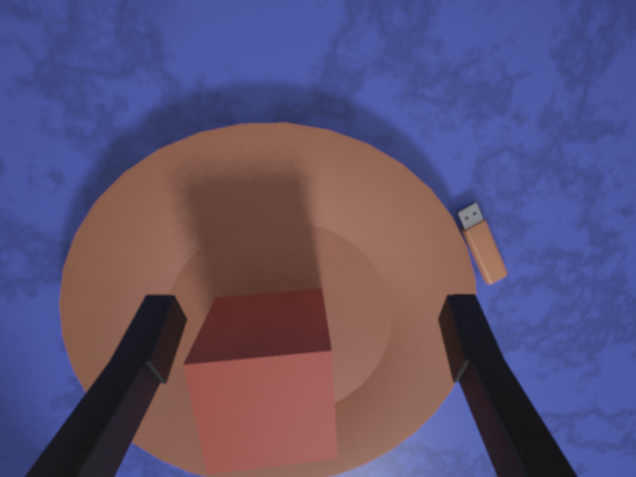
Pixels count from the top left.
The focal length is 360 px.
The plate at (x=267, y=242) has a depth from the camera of 203 mm.
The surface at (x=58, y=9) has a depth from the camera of 170 mm.
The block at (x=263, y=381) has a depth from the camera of 156 mm.
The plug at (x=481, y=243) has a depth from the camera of 206 mm.
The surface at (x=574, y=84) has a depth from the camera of 190 mm.
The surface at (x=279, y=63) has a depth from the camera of 181 mm.
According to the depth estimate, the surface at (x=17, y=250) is 201 mm from the camera.
